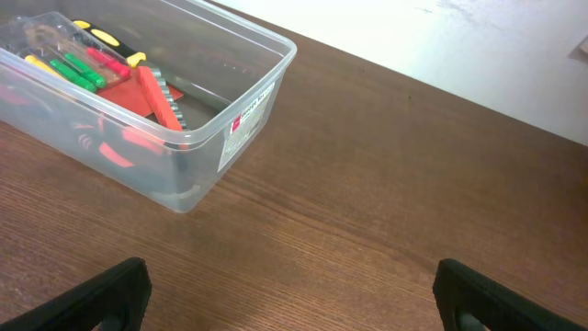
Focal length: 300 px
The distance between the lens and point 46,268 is 196 millimetres.
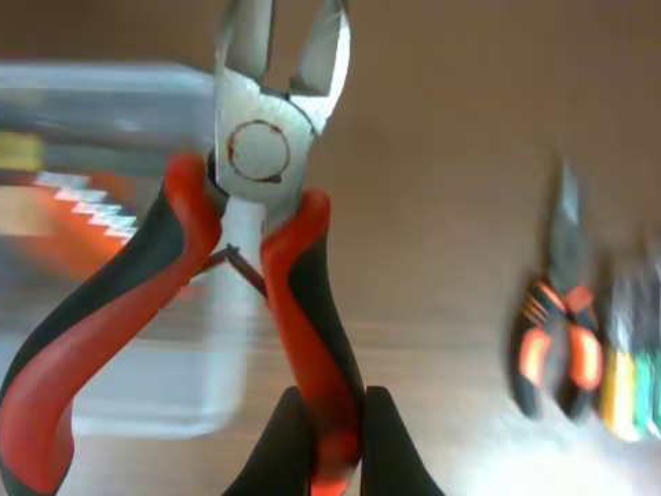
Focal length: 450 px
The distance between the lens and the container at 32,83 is 297 millimetres.
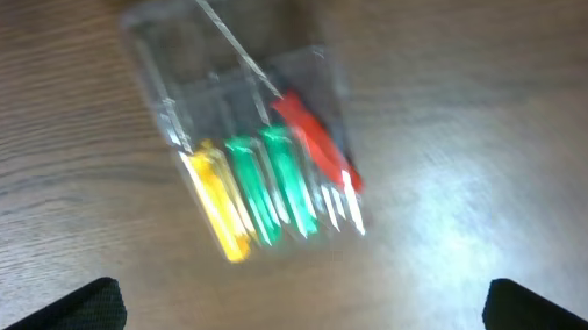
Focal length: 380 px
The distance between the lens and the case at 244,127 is 159 millimetres.
